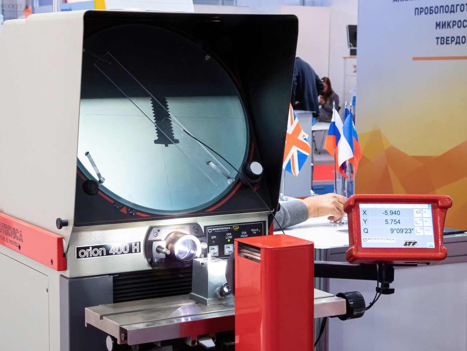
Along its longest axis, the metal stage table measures 48 cm.
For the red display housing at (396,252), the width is 18 cm.
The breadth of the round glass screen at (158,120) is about 42 cm.
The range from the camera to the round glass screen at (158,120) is 175 cm.
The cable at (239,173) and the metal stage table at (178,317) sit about 40 cm from each other.
